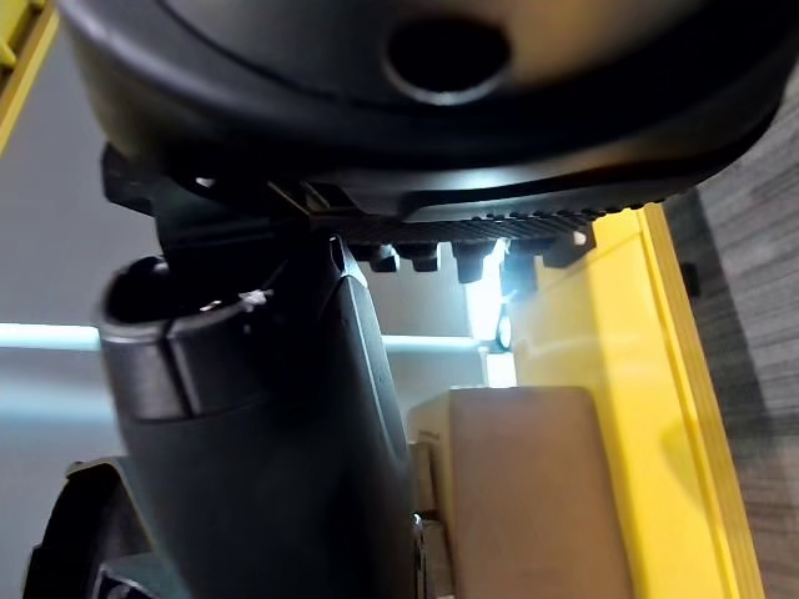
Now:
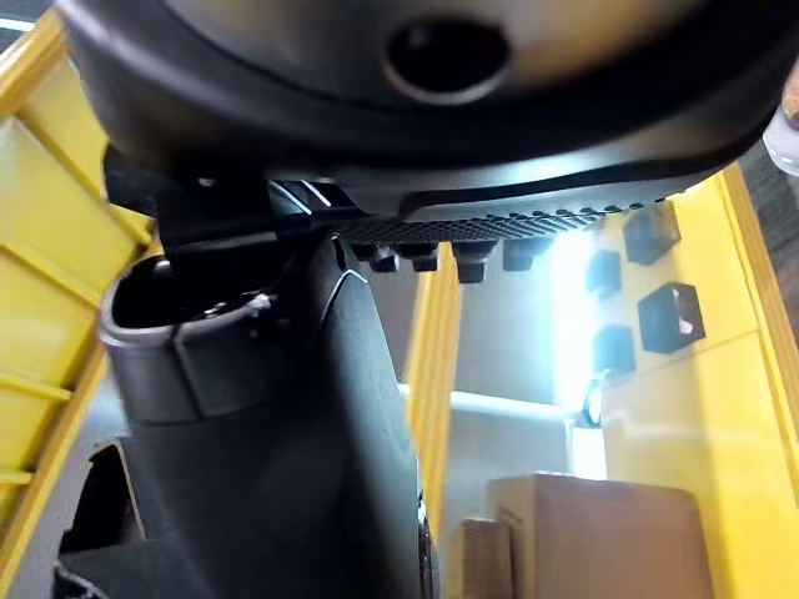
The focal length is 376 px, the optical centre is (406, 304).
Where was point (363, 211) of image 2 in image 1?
on the gripper
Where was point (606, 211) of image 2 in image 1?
on the gripper
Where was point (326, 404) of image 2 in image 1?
on the gripper
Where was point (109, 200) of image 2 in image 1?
on the gripper
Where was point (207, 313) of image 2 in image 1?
on the gripper
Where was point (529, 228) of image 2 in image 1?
on the gripper
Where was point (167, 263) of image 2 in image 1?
on the gripper
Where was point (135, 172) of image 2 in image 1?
on the gripper
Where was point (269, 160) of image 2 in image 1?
on the gripper
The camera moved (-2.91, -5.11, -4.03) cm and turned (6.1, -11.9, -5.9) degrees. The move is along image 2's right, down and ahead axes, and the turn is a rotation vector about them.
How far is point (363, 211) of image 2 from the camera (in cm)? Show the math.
Match in image 1: it moves with the camera, so can't triangulate
Depth ≈ 6.9 cm
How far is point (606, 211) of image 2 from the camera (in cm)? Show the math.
Match in image 1: it moves with the camera, so can't triangulate
Depth ≈ 7.2 cm
